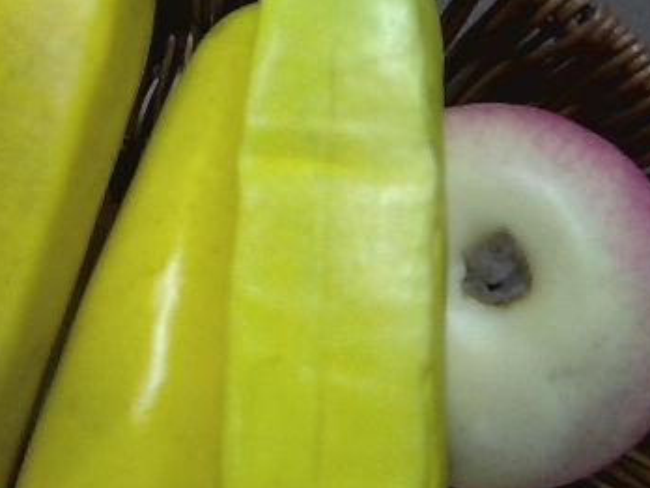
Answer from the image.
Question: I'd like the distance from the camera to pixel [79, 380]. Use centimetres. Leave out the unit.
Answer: 14.5

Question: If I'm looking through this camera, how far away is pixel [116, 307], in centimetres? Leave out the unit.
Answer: 14.6

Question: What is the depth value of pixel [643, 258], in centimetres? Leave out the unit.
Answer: 15.4

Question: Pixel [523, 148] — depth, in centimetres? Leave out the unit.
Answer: 16.0

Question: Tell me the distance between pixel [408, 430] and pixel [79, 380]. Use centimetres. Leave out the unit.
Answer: 5.7

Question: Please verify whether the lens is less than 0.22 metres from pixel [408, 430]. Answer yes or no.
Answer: yes

